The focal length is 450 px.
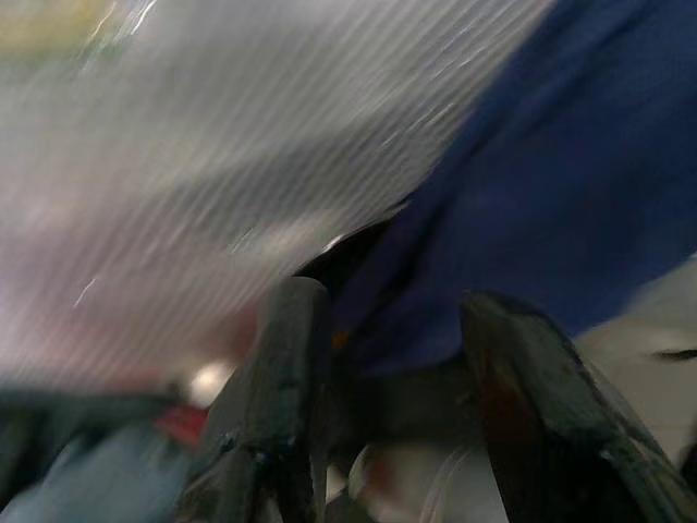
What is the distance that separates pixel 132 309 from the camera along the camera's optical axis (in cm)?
21.0

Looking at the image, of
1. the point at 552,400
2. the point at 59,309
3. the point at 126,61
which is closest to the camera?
the point at 552,400

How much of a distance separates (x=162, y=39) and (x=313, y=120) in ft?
0.252

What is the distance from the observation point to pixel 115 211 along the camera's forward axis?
17.1 cm

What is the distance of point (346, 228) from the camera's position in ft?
0.888

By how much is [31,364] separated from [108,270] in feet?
0.210

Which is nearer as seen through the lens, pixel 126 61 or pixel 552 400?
pixel 552 400

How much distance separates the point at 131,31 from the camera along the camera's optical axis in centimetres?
12.8

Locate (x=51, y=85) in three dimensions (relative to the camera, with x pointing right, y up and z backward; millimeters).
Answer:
(-86, 50, -127)

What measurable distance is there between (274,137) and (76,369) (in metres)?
0.151

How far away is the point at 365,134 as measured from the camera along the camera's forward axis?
0.224 metres

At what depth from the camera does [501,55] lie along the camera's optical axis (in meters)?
0.219

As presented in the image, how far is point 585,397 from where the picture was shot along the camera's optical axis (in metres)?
0.062

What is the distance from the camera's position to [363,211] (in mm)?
268

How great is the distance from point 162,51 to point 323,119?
80mm

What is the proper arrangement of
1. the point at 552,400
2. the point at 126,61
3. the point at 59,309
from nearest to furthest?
the point at 552,400 → the point at 126,61 → the point at 59,309

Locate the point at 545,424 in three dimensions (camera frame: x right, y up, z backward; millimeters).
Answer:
(26, -22, -60)

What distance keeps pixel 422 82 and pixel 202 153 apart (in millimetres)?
109

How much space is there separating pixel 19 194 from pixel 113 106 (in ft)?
0.139

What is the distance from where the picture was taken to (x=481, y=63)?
8.64 inches

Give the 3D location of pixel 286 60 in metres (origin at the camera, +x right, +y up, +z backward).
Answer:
(-0.024, 0.075, -0.167)

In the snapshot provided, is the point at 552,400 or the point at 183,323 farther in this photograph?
the point at 183,323
